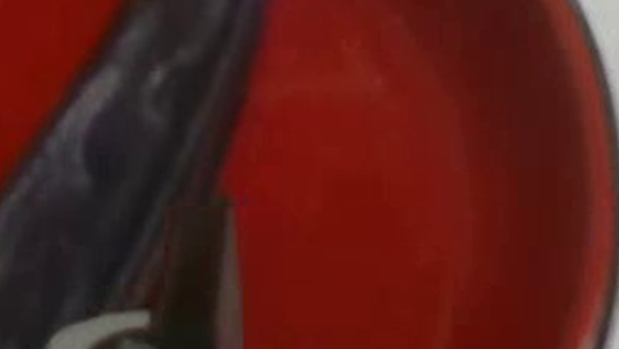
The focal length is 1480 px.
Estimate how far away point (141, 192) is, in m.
0.292
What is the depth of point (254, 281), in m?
0.314
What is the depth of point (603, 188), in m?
0.300
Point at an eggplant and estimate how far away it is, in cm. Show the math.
Location: (62, 251)
Opposite edges: (74, 80), (220, 167)
Size in the image = √((220 − 74)² + (167 − 80)²) = 170 px
Real size ≈ 3.5 cm
Distance = focal length × real size / size in the image = 1480 × 3.5 / 170 = 30.5 cm
